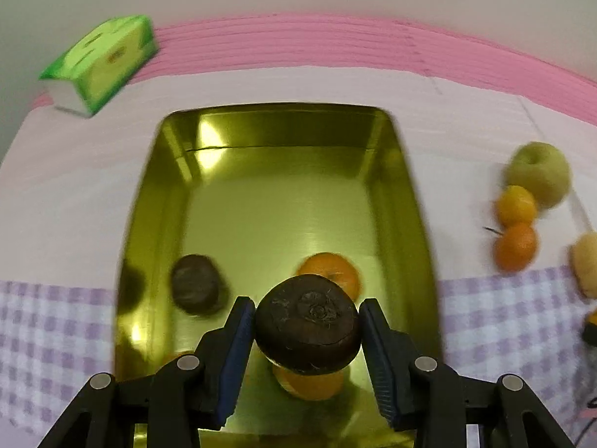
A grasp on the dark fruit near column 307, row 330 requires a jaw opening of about 35 mm.
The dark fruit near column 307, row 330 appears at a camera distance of 93 mm.
